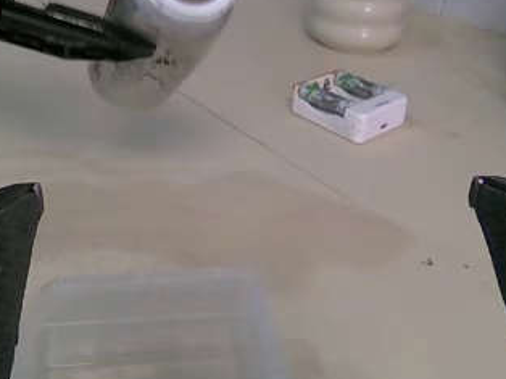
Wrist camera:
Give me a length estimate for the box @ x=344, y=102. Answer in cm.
About 8.6 centimetres.
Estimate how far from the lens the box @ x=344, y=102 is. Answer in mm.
About 493 millimetres.
